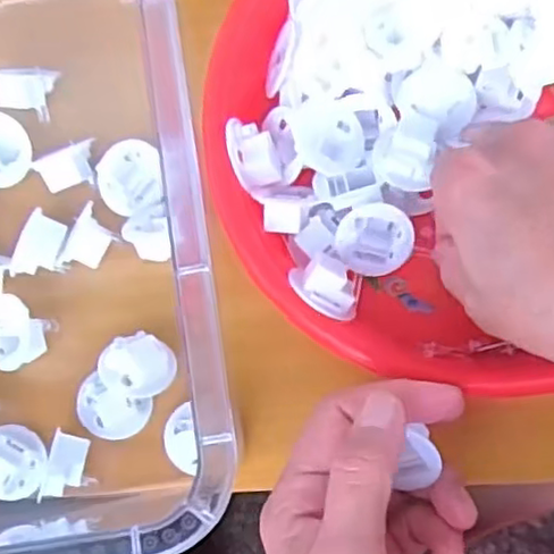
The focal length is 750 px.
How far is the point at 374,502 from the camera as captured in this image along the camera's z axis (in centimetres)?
22.1

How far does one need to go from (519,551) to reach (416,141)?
578mm

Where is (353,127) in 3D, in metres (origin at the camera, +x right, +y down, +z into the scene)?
(0.034, -0.062, 0.334)

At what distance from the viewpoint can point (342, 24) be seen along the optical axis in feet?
1.09

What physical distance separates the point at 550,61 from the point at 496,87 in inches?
0.96

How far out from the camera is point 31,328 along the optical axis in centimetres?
33.8

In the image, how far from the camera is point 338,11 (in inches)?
13.07

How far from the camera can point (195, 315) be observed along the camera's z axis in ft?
0.65

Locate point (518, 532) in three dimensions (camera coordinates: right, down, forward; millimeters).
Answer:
(255, 270, 748)

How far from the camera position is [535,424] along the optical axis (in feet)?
1.01

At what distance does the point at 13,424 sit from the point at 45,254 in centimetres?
7.9

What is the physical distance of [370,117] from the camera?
33.9 centimetres

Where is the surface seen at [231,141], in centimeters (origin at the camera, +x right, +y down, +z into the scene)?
(-1.9, -5.6, 33.5)

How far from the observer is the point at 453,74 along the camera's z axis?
0.34 m

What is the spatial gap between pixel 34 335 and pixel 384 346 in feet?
0.51

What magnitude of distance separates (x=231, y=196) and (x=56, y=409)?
0.13m

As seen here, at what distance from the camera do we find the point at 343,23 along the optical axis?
332mm
